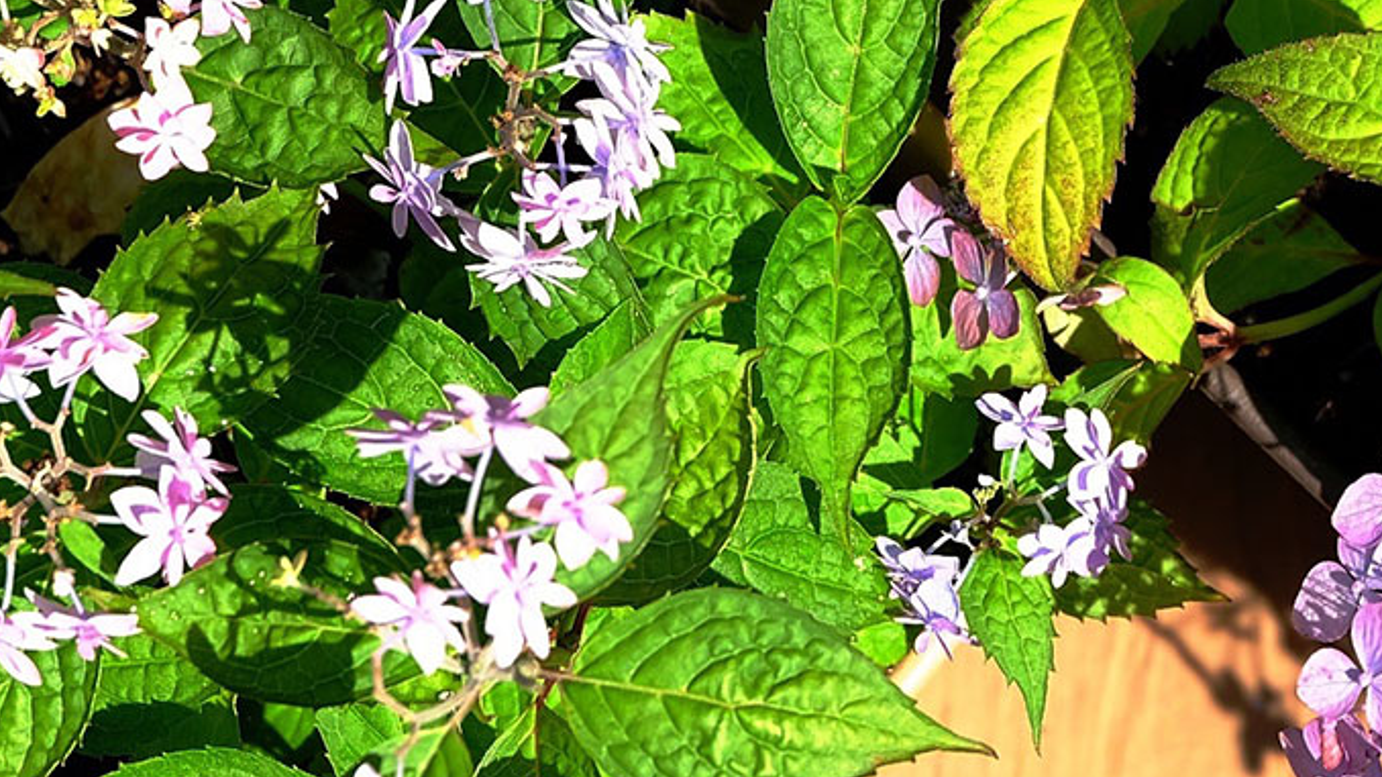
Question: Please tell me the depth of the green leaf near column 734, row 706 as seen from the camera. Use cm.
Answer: 58.8 centimeters.

